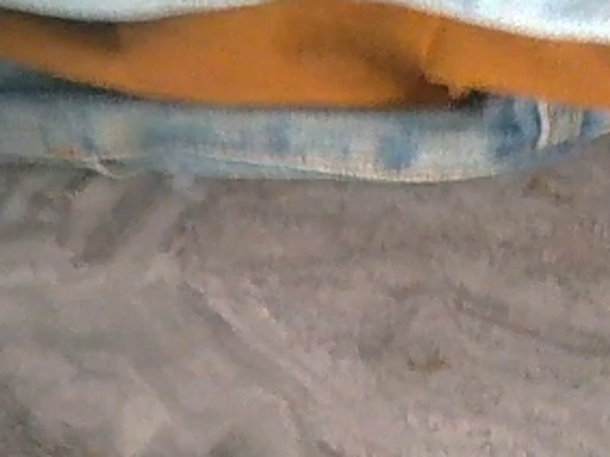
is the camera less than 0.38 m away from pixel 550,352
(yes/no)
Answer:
yes
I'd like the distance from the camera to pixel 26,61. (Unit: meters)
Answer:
Somewhere near 0.211 m.
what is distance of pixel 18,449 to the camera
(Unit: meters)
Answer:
0.182 m from the camera.
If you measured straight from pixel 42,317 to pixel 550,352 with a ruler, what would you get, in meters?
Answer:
~0.121 m
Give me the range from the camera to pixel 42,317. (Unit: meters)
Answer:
The camera is 0.204 m from pixel 42,317.
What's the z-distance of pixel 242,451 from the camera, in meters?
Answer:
Estimated at 0.179 m.
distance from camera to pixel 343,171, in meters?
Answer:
Roughly 0.220 m from the viewpoint.
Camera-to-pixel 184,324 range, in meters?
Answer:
Depth: 0.201 m.
